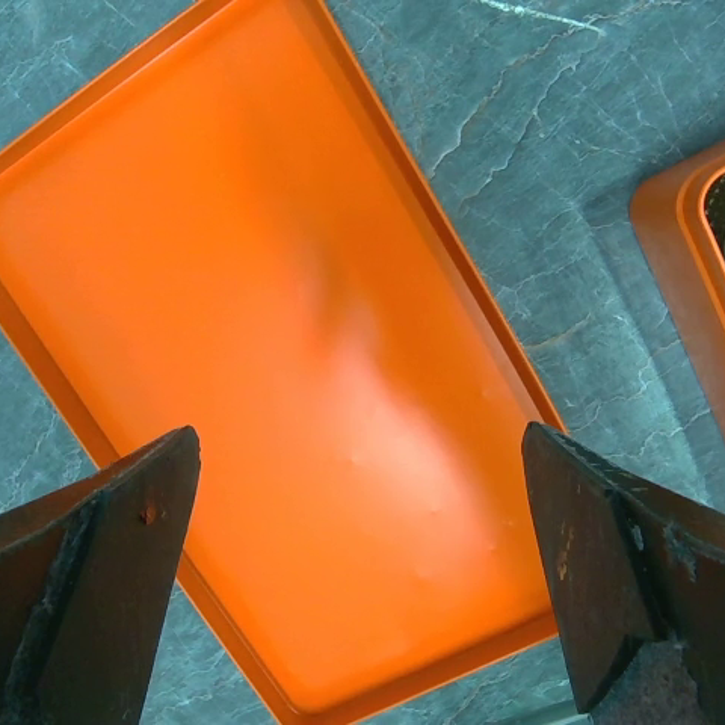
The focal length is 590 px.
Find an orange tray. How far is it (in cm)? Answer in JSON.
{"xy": [215, 248], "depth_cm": 27.0}
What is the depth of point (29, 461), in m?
0.303
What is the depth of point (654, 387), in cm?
26.5
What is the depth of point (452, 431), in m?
0.278
